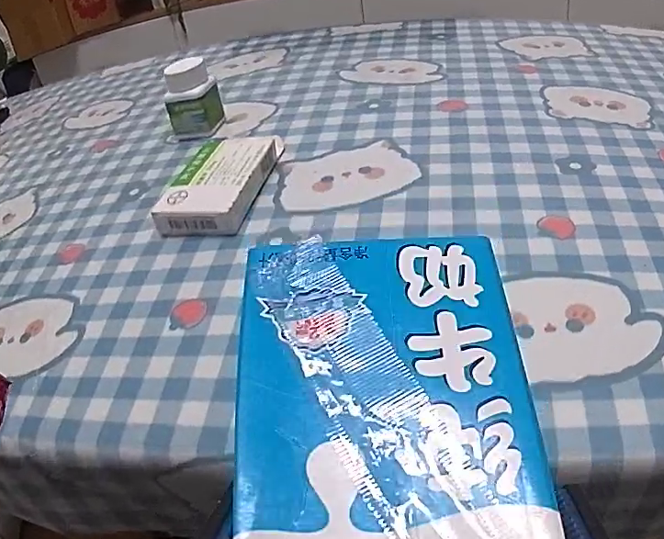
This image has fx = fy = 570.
Q: Is it the spot at (x=416, y=472) or the spot at (x=247, y=59) that's farther from the camera?
A: The spot at (x=247, y=59)
Q: quick q: the carton near (x=386, y=456) farther from cam than the spot at (x=112, y=98)?
A: No
Q: Next: the spot at (x=635, y=340) or the spot at (x=151, y=51), which is closer to the camera?
A: The spot at (x=635, y=340)
Q: How far does the spot at (x=140, y=44) lie from the point of view of this shot (m)?
A: 1.633 meters
Q: Less than 0.32 meters from the camera: is that where the spot at (x=87, y=221) is?
A: No
Q: What's the as-the-crow-flies distance from the carton near (x=386, y=456) to the spot at (x=87, y=221) (m)?
A: 0.396 meters
